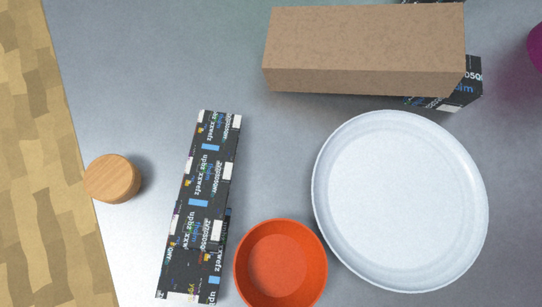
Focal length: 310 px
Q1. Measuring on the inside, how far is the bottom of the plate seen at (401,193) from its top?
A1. Around 13 mm

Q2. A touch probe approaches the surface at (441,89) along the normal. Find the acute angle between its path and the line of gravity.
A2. Around 90°

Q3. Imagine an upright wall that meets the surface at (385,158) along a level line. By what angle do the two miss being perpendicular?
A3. Around 0°

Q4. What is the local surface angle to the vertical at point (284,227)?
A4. Around 25°

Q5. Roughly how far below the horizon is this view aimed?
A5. Around 73°

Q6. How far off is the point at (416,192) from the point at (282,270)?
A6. Around 156 mm

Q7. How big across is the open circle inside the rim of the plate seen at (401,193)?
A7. Around 173 mm

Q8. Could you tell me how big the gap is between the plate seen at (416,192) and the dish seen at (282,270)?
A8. Around 9 mm

